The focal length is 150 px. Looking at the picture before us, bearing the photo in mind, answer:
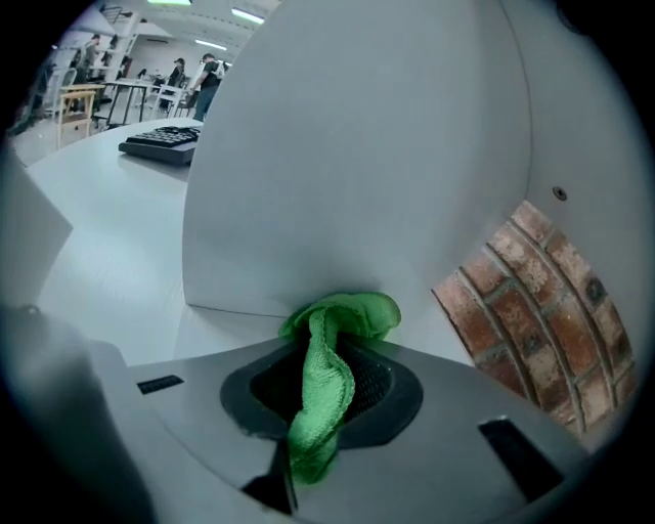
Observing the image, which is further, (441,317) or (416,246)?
(441,317)

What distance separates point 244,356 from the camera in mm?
65

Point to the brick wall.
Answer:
(531, 297)

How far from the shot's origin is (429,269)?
0.118m

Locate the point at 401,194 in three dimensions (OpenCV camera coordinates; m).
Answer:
(0.033, -0.028, 0.062)

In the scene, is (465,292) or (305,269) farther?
(465,292)

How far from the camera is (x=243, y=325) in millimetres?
89

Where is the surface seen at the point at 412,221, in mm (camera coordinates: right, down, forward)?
(45, -20, 75)

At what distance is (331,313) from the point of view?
3.95 inches

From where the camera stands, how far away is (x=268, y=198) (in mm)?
49

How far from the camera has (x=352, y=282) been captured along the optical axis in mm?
109

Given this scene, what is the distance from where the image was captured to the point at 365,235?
7.3 centimetres

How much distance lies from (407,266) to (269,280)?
9.2cm

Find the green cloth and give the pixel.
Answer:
(324, 380)

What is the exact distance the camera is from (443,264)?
0.120 meters

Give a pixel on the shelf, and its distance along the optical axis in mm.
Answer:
(348, 155), 45 mm

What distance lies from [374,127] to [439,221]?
70mm

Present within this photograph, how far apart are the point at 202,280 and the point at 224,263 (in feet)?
0.067

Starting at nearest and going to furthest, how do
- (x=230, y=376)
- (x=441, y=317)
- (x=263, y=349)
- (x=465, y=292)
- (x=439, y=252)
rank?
(x=230, y=376), (x=263, y=349), (x=439, y=252), (x=441, y=317), (x=465, y=292)

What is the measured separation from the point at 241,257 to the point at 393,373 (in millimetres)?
86
